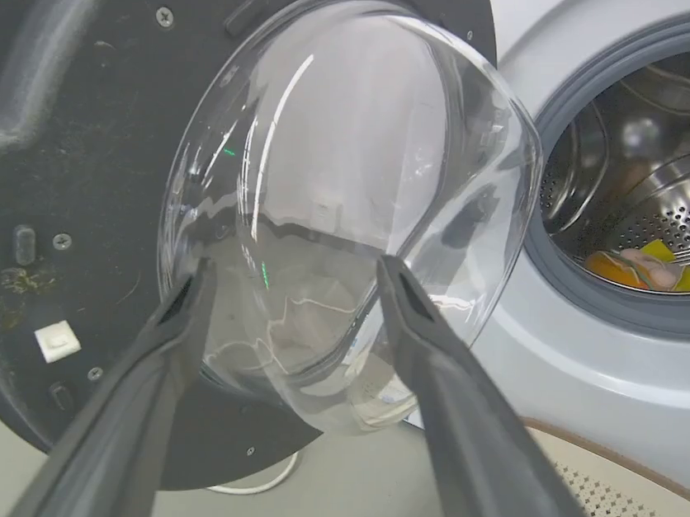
camera-to-spot at <70, 395> distance ... 185 mm.
straight-line distance the spot at <153, 212> to the spot at <518, 21> ... 422 mm.
the spot at <153, 212>/the spot at <412, 442> closer to camera ... The spot at <153, 212>.
closest between the spot at <241, 29> and the spot at <518, 21> ... The spot at <241, 29>.
distant one of the spot at <119, 237>, the spot at <244, 355> ... The spot at <244, 355>.
the spot at <119, 237>–the spot at <412, 442> distance ... 663 mm.
